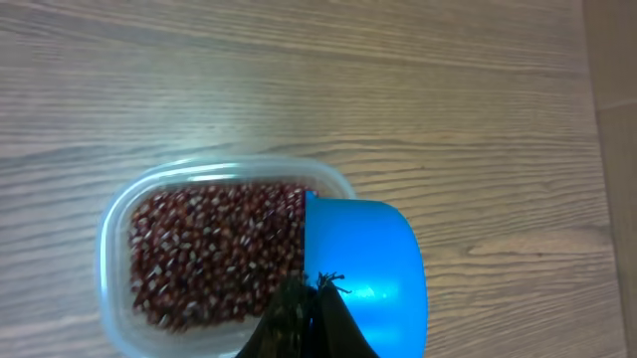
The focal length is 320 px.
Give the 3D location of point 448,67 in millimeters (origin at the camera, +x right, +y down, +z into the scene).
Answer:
(148, -123, 359)

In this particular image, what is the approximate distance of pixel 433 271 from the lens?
0.329 m

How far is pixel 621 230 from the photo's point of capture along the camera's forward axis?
16.88 inches

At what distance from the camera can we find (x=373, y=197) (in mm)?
312

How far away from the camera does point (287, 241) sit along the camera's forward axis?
0.781 ft

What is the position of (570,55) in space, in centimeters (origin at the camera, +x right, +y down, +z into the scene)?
(35.0, -16.8, 43.9)

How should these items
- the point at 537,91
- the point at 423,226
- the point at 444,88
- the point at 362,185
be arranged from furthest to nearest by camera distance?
1. the point at 537,91
2. the point at 444,88
3. the point at 423,226
4. the point at 362,185

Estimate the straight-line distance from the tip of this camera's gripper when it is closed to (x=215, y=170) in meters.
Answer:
0.123

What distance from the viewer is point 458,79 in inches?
14.29

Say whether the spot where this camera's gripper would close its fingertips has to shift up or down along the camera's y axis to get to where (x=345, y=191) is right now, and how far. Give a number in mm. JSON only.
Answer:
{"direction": "up", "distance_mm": 25}

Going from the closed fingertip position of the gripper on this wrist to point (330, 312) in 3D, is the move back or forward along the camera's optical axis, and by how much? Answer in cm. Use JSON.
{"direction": "back", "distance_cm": 2.5}

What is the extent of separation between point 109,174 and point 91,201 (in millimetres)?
23

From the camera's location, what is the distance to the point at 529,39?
0.411 meters

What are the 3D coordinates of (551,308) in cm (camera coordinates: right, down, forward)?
(28.4, 15.9, 38.5)

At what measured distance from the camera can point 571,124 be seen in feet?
1.398

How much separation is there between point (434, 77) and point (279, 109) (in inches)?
7.14

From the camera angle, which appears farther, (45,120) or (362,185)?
(362,185)

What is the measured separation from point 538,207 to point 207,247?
388 mm

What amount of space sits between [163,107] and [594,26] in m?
0.562

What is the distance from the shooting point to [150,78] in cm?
25.1

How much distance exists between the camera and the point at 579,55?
445mm

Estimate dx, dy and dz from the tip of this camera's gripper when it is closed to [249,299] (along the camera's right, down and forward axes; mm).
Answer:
(-44, 47, 120)

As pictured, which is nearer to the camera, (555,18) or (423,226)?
(423,226)

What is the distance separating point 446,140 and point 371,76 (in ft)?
0.357

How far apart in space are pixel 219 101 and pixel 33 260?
17.1 cm

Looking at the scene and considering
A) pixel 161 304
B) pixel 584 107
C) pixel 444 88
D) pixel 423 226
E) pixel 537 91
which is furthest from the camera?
pixel 584 107

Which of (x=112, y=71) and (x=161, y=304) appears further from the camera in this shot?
(x=112, y=71)
